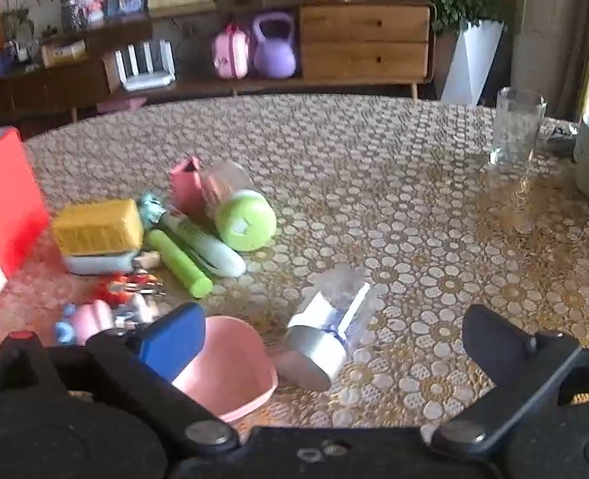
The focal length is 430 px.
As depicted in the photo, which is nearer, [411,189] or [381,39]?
[411,189]

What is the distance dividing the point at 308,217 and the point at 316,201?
2.6cm

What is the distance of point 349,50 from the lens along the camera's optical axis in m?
1.56

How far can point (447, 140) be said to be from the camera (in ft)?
1.58

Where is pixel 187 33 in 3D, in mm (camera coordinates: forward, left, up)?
(1868, 535, 972)

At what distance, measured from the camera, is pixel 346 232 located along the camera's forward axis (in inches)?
14.24

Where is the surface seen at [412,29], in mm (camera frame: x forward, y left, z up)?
(1482, -445, 810)

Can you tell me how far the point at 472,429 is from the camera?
0.186 ft

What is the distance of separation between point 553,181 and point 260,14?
149.8cm

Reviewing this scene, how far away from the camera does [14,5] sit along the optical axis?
1.75 m

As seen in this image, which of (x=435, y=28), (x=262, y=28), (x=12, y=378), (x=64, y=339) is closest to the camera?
(x=12, y=378)

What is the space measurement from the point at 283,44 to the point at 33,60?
48.78 inches

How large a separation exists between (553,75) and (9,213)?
5.981 ft

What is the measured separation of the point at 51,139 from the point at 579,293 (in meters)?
0.70

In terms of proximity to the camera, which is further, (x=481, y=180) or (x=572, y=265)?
(x=481, y=180)

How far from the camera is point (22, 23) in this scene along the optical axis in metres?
1.79

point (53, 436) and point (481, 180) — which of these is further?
point (481, 180)

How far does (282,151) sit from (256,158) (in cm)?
3.1

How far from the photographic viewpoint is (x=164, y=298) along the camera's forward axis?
31.5 cm

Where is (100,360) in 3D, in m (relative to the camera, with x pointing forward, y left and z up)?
(0.080, 0.040, -0.025)

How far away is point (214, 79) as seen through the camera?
1737 mm

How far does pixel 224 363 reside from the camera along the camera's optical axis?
264mm

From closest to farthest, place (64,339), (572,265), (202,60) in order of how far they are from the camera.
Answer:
(64,339) → (572,265) → (202,60)
